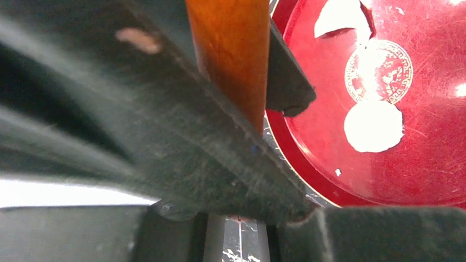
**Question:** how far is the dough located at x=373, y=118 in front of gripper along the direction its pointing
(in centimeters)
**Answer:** 10.8

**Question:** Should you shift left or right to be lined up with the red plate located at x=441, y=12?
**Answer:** right

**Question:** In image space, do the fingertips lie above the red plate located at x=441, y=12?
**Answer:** no

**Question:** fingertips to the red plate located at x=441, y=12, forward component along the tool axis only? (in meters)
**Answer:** 0.140

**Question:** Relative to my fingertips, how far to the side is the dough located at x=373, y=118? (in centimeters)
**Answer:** 14.0 to the right

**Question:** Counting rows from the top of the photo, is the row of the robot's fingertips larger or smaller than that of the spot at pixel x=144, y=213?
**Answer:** smaller

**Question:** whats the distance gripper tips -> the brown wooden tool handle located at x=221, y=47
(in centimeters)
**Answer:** 9.2

